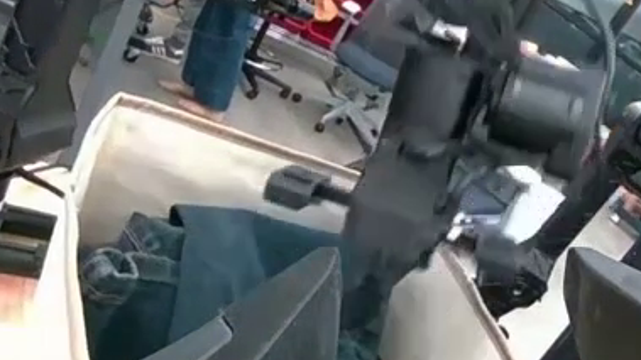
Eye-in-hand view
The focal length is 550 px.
Depth of pixel (269, 310) from the viewer? Roughly 78 mm
Pixel (0, 293): more than 250 mm from the lens or not? Reply YES or NO. YES
Depth to pixel (325, 261), please. Roughly 99 mm
Please compute the straight-line distance between pixel (269, 310) and pixel (246, 315). Roughly 3 mm
Work out how far pixel (640, 323) is from pixel (0, 293). Roughly 589 mm
